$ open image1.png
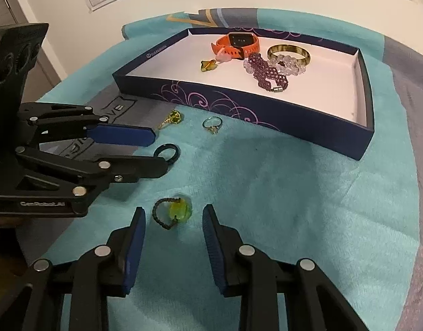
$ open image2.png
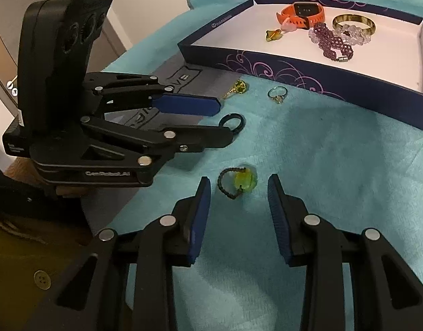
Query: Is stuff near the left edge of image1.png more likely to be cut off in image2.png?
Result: No.
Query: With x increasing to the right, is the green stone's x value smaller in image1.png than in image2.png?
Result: Yes.
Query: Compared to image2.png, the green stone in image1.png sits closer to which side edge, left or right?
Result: Left.
